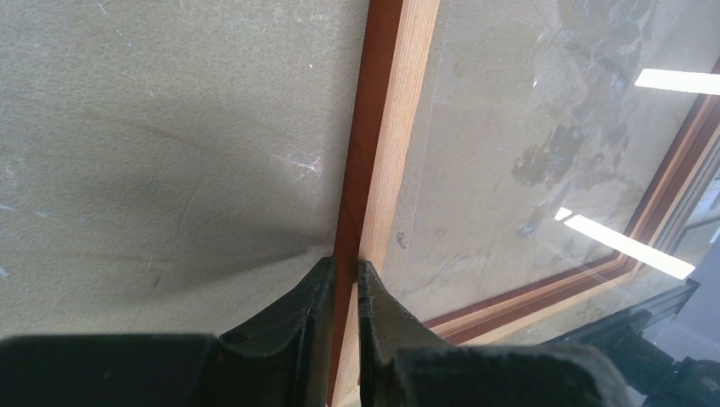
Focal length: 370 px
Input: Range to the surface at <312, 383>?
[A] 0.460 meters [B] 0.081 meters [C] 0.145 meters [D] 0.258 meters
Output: [B]
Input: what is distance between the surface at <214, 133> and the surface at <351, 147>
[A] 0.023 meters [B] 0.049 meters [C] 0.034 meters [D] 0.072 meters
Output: [B]
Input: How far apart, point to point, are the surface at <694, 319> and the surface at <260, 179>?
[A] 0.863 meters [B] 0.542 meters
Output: [A]
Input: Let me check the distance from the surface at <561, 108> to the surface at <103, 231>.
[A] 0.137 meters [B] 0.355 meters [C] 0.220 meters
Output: [C]
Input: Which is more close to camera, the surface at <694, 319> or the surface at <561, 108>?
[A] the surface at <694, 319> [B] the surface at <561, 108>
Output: [B]
